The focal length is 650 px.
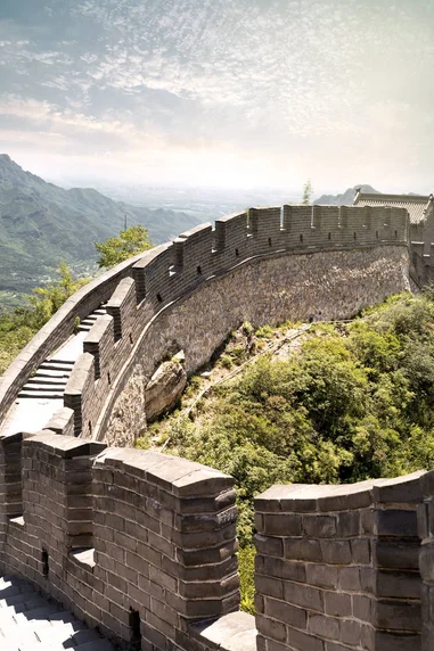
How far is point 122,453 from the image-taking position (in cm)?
399

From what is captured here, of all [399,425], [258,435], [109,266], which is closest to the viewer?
[258,435]

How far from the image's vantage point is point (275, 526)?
2.91 meters

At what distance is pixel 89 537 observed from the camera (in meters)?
4.79

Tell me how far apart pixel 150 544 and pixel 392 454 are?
833 centimetres

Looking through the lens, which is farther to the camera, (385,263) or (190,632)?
(385,263)

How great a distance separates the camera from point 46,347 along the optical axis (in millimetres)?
10128

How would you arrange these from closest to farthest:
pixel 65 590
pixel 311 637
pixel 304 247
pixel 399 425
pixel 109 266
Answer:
pixel 311 637
pixel 65 590
pixel 399 425
pixel 304 247
pixel 109 266

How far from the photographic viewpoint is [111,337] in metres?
8.88

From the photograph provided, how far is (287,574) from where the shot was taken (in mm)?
2854

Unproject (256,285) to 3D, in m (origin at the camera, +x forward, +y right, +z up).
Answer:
(15.21, 0.93, 0.94)

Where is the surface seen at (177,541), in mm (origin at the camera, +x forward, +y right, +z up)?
(3439, -209, -1132)

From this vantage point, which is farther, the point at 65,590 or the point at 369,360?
the point at 369,360

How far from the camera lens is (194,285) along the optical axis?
1258 centimetres

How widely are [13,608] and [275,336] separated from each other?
10.7m

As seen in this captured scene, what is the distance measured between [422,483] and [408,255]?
74.8 ft

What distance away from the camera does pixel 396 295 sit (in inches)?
854

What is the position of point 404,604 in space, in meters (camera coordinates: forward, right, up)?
(2.25, 0.64, -0.96)

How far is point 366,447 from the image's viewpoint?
1091 cm

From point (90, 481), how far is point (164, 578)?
1256 mm

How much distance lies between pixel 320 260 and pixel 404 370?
18.1 feet

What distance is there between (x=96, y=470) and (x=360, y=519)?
2.16 meters

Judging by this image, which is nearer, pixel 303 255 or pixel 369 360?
pixel 369 360
